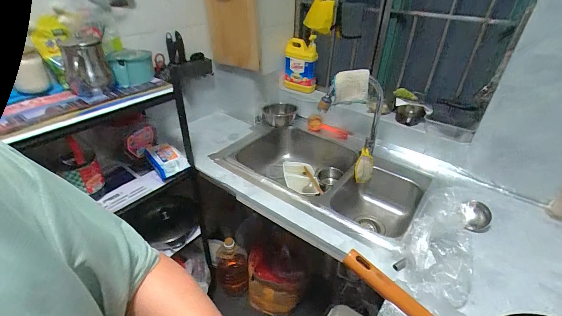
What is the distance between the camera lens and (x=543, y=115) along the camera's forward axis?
31.62 inches

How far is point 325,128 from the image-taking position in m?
1.286

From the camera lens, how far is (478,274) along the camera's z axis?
0.691 m

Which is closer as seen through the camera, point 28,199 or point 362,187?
point 28,199

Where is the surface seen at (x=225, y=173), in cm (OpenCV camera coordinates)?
(-20.7, 5.9, 105.4)

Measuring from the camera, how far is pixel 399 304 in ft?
1.507

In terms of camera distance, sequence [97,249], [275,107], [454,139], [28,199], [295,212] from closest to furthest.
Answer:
1. [28,199]
2. [97,249]
3. [295,212]
4. [454,139]
5. [275,107]

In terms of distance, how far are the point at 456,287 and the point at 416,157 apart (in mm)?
579

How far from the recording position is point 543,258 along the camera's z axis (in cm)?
73.8

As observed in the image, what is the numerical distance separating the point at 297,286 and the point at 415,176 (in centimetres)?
75.0

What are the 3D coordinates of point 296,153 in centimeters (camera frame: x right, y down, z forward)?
(7.9, -2.1, 140.1)

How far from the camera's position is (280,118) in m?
1.318

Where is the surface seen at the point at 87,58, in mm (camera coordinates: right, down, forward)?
(-534, -274, 786)

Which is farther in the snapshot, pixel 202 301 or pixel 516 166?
pixel 516 166

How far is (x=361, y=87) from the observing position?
88.3 centimetres

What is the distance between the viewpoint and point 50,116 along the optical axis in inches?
28.61

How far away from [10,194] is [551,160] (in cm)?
118.3

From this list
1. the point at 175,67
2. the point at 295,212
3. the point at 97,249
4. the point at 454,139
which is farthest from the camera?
the point at 175,67

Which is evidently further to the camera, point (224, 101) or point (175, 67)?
point (224, 101)

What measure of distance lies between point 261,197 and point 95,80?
0.602 meters

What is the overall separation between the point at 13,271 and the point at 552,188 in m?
1.199

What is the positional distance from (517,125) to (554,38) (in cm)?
25.9

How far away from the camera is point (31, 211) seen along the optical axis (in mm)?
212
